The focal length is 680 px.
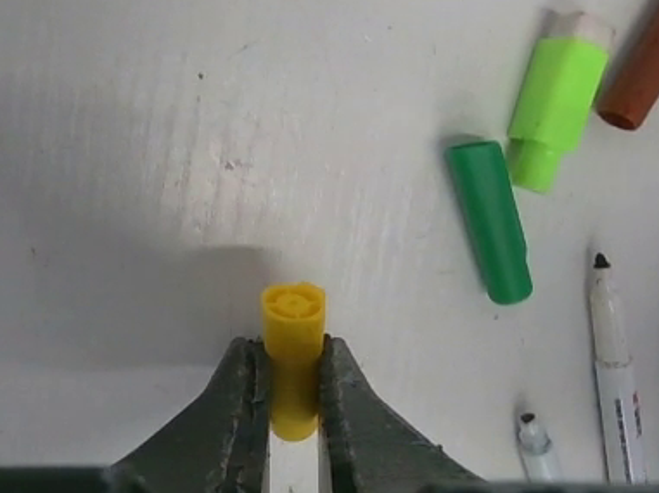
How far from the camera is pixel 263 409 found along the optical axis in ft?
0.353

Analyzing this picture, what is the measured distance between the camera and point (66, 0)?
12.0 cm

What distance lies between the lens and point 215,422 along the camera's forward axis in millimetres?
93

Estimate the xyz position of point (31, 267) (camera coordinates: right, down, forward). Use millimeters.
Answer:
(-57, 4, 127)

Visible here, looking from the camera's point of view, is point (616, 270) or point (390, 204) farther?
point (616, 270)

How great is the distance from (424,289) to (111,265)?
0.242 ft

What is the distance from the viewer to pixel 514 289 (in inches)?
6.50

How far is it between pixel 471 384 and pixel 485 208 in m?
0.049

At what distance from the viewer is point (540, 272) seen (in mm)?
179

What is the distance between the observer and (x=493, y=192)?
0.510 feet

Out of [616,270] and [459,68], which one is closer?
[459,68]

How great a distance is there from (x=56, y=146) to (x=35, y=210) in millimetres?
13

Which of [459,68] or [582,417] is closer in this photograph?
[459,68]

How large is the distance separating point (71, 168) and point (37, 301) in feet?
0.088

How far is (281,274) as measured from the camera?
14.9 cm

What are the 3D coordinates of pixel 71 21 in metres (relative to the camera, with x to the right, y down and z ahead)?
(-0.047, -0.041, 0.121)

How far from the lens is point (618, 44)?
0.173 meters

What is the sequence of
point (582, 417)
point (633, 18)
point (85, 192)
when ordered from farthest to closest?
point (582, 417)
point (633, 18)
point (85, 192)

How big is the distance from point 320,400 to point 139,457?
0.047m

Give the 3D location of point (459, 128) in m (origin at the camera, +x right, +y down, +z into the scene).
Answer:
(0.030, -0.027, 0.159)

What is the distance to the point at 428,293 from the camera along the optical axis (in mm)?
166

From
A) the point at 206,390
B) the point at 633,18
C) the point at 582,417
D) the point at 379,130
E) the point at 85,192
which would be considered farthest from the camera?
the point at 582,417

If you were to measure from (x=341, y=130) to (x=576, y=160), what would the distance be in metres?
0.066
